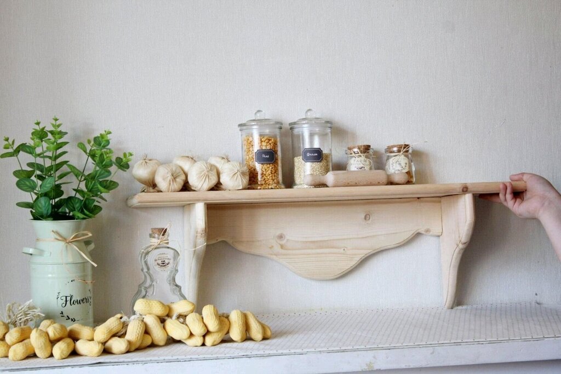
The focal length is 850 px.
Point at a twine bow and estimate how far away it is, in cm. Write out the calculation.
Location: (71, 243)
Edge pixels: (55, 230), (94, 281)
Size in pixels = sqrt((94 - 55)**2 + (281 - 230)**2) = 64 px
Actual size ~ 11.6 cm
Distance = focal length * actual size / size in pixels = 850 * 11.6 / 64 = 154.1 cm
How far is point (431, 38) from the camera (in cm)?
179.5
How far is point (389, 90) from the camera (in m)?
1.77
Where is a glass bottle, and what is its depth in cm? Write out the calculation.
Location: (159, 270)
Edge pixels: (158, 299), (160, 228)
Size in pixels = sqrt((160 - 158)**2 + (299 - 228)**2) = 71 px
Actual size ~ 13.2 cm
Distance = focal length * actual size / size in pixels = 850 * 13.2 / 71 = 158.0 cm
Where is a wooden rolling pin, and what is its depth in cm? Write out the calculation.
Location: (356, 179)
Edge pixels: (304, 180), (408, 178)
Size in pixels = sqrt((408 - 304)**2 + (180 - 178)**2) = 104 px
Actual size ~ 19.7 cm
Distance = focal length * actual size / size in pixels = 850 * 19.7 / 104 = 161.0 cm
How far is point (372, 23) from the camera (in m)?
1.78
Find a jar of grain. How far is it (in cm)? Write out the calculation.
Location: (262, 152)
Edge pixels: (257, 110), (266, 189)
Size in pixels = sqrt((266 - 257)**2 + (189 - 110)**2) = 80 px
Actual size ~ 15.3 cm
Distance = focal length * actual size / size in pixels = 850 * 15.3 / 80 = 162.6 cm
